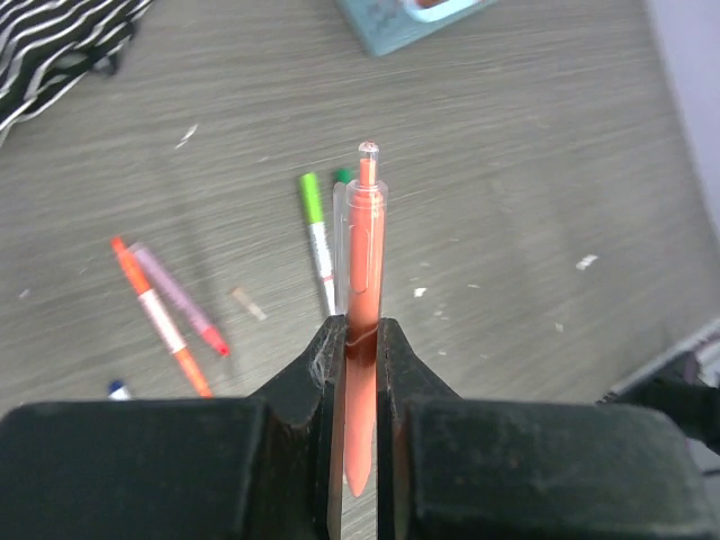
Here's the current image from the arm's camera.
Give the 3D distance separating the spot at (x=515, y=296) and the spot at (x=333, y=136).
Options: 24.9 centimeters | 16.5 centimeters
24.9 centimeters
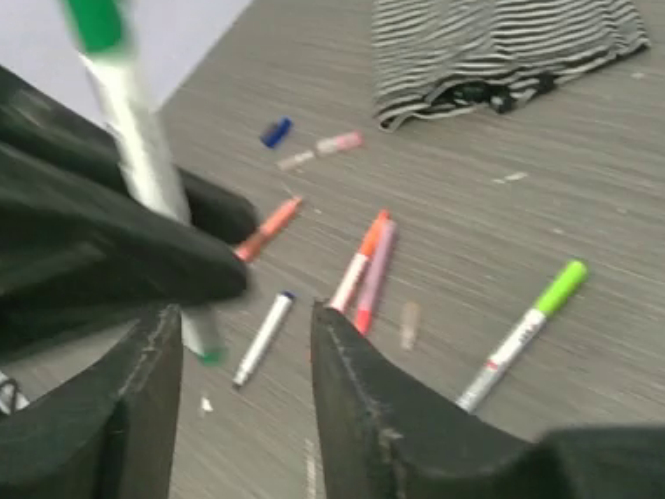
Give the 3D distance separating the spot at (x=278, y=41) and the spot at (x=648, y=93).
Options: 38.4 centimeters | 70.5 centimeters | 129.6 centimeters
38.4 centimeters
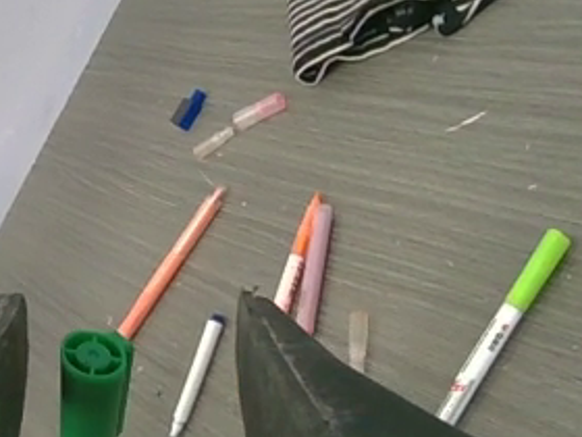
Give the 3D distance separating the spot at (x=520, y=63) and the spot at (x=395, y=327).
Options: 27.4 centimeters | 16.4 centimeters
16.4 centimeters
